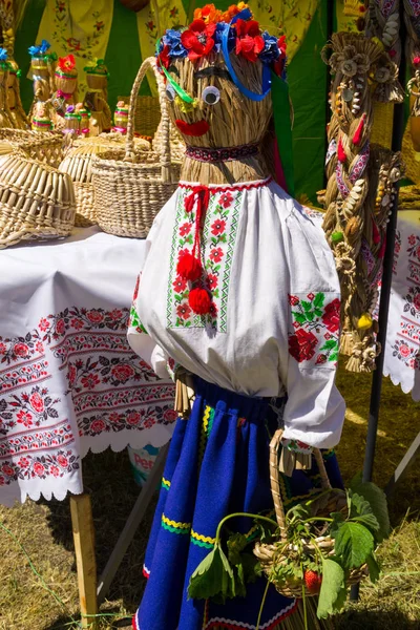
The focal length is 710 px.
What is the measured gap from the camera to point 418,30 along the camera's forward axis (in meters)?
1.18

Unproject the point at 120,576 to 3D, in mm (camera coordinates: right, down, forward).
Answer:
(-245, 714, 1935)

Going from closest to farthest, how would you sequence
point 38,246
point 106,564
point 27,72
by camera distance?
point 38,246 < point 106,564 < point 27,72

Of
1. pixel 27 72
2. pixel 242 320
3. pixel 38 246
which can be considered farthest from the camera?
pixel 27 72

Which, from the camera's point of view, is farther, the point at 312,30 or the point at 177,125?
the point at 312,30

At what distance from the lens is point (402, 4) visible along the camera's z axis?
1178mm

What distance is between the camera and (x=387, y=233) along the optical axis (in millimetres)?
1281

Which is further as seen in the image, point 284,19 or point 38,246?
point 284,19

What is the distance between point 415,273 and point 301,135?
293 centimetres

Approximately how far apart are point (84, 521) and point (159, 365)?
0.48 metres

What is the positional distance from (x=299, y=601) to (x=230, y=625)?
0.53 ft

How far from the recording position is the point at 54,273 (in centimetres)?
141

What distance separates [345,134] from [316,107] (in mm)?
3477

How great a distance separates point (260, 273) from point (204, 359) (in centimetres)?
17

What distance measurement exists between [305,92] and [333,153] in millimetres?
3409

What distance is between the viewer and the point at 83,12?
13.3 feet

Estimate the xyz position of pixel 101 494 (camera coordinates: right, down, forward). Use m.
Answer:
(-0.35, 0.58, 2.31)

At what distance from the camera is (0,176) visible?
59.7 inches

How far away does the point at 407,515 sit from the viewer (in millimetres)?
2162

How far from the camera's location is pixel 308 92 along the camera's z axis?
440cm

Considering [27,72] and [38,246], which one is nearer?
[38,246]

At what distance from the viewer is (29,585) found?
191cm

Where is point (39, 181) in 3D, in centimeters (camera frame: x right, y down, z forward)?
(-37, -29, 153)
